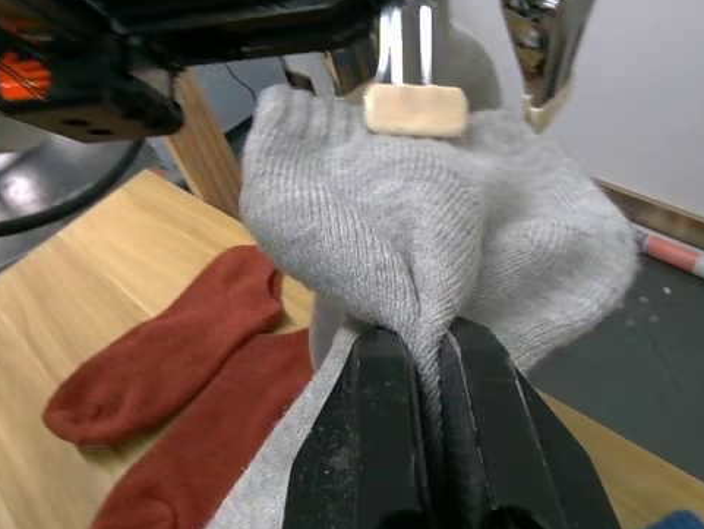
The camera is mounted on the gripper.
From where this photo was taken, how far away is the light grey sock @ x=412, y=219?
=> 9.7cm
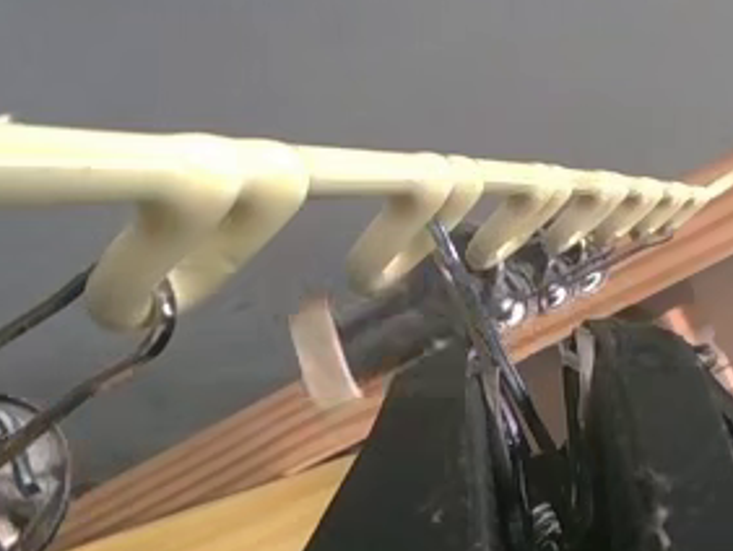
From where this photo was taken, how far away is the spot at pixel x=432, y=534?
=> 7.0cm
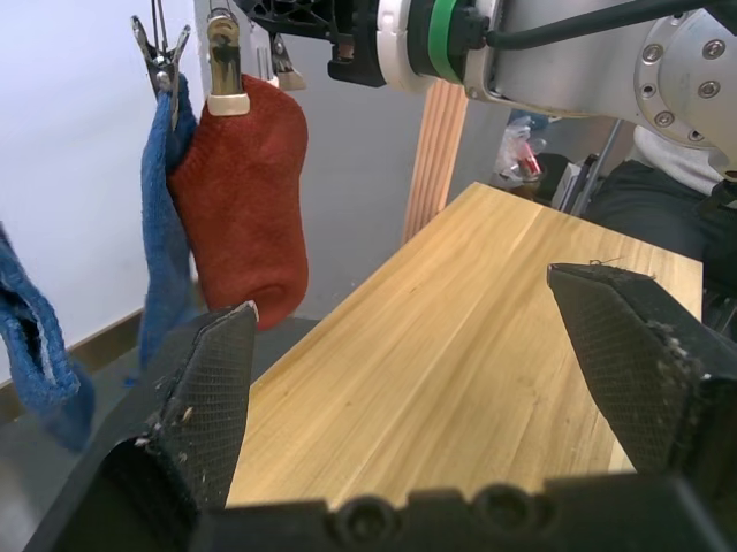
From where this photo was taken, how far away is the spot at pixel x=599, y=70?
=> 17.2cm
